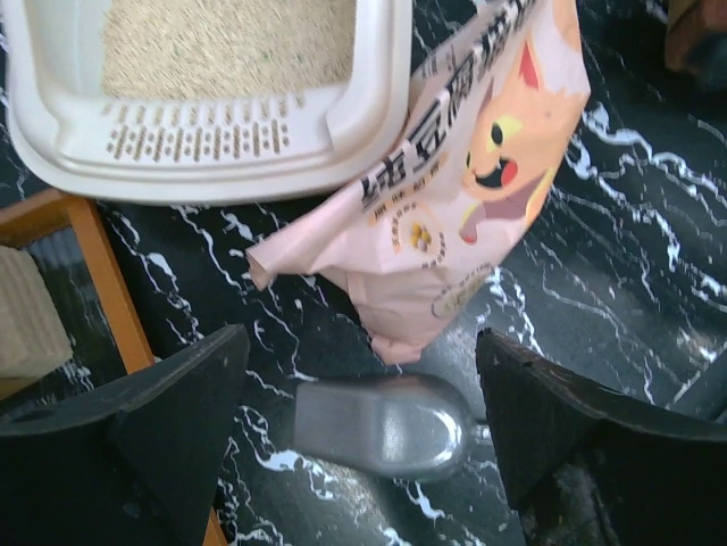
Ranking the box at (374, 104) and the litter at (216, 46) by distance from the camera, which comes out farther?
the litter
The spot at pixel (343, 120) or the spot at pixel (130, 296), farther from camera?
the spot at pixel (130, 296)
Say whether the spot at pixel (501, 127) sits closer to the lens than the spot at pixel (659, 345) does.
yes
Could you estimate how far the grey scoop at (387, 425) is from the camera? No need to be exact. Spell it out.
thirty-one centimetres
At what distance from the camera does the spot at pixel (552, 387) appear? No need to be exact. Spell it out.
nine centimetres
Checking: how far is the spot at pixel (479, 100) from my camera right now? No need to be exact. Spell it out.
twenty-four centimetres
